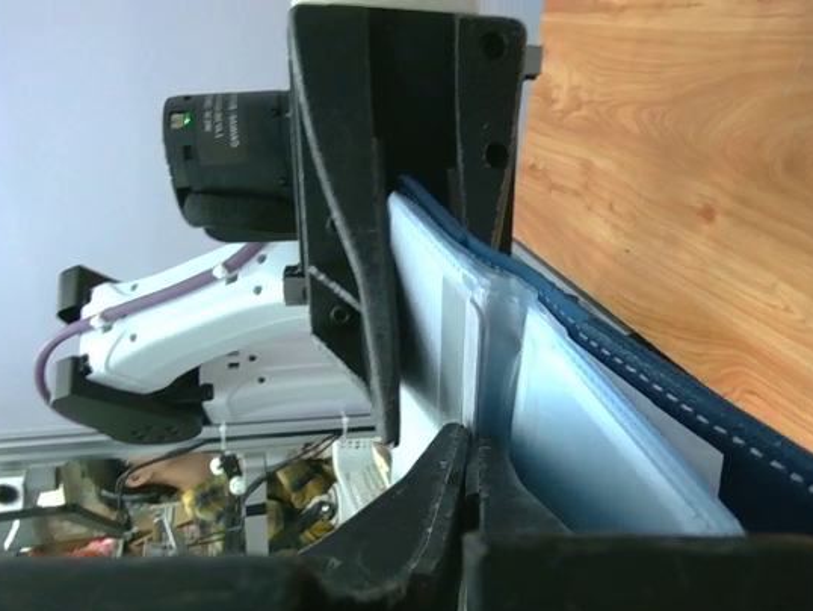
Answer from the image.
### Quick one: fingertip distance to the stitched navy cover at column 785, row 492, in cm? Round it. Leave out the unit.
7

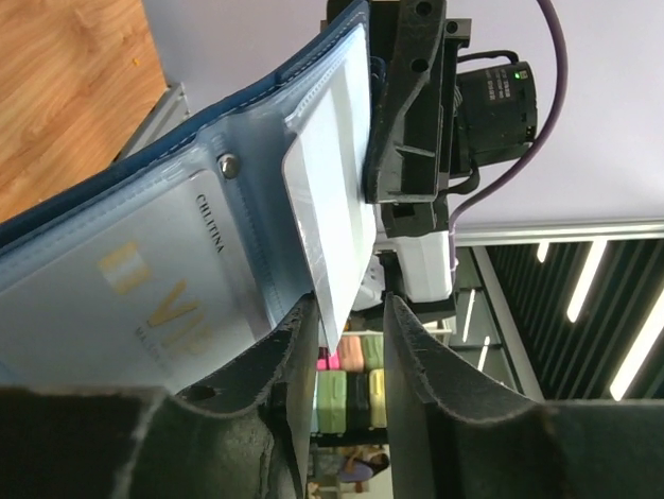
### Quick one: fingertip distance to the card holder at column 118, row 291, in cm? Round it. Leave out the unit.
7

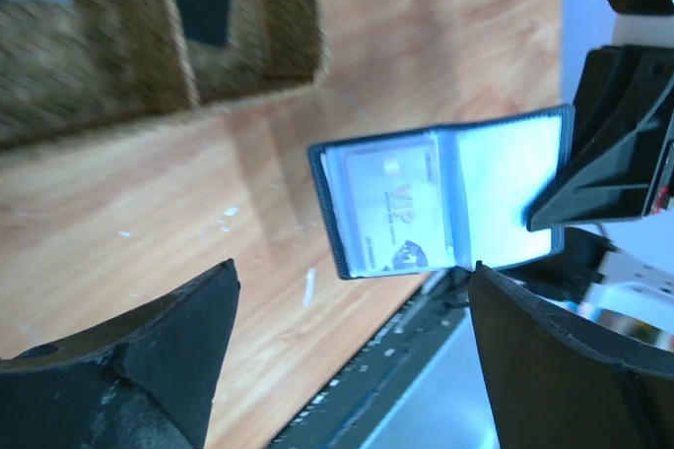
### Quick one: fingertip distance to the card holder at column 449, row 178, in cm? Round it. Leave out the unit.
12

